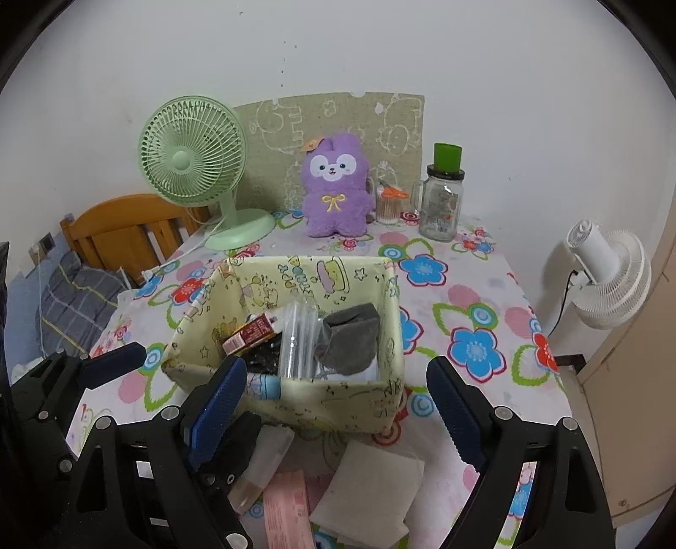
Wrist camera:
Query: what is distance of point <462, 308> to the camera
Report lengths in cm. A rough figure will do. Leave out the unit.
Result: 34
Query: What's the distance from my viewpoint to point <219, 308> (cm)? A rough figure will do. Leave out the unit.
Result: 27
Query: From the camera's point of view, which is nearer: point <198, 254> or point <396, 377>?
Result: point <396, 377>
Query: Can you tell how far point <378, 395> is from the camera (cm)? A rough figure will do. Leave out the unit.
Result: 16
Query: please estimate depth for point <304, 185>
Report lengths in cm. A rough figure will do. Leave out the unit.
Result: 50
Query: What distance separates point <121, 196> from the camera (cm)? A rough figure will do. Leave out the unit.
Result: 61
